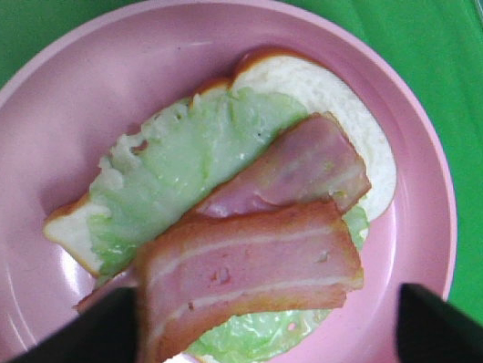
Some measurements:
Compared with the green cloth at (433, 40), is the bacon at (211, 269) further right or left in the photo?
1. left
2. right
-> 1
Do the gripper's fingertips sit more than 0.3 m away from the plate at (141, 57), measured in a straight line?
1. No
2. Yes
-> 1
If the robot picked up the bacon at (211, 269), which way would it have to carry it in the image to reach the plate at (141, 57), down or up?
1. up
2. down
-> 1
